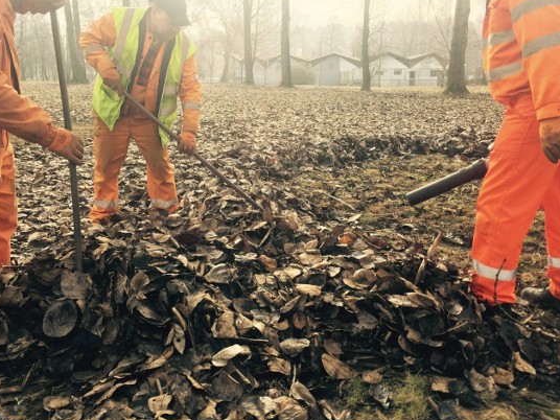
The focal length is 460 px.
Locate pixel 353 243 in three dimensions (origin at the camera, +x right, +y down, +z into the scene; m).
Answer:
(0.63, 0.29, 3.94)

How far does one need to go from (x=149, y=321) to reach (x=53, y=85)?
29855 mm

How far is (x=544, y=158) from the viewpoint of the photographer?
2.66 metres

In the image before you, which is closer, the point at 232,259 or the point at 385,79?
the point at 232,259

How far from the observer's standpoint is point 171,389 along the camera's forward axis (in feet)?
7.54

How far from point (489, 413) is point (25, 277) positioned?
283 centimetres

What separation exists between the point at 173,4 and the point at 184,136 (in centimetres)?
118

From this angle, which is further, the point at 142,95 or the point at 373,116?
the point at 373,116

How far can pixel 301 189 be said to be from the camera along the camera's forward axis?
589 cm

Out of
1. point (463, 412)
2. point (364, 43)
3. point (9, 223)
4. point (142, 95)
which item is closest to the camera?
point (463, 412)

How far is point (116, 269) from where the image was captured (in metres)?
3.10

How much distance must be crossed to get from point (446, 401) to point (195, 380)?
1.27 m

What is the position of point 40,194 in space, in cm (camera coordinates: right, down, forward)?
(-299, -19, 562)

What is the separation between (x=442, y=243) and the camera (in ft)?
14.3

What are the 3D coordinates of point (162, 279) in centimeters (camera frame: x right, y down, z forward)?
(-78, 46, 299)

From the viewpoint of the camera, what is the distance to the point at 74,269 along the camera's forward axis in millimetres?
3049

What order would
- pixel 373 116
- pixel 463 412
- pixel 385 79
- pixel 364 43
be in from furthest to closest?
pixel 385 79 > pixel 364 43 > pixel 373 116 > pixel 463 412

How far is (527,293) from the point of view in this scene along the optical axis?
327 centimetres

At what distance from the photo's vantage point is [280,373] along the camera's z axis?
2.46m

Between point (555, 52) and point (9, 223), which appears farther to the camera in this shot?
point (9, 223)

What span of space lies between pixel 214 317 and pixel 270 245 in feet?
3.98

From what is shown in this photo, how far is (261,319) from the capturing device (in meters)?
2.89

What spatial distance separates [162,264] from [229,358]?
0.99m
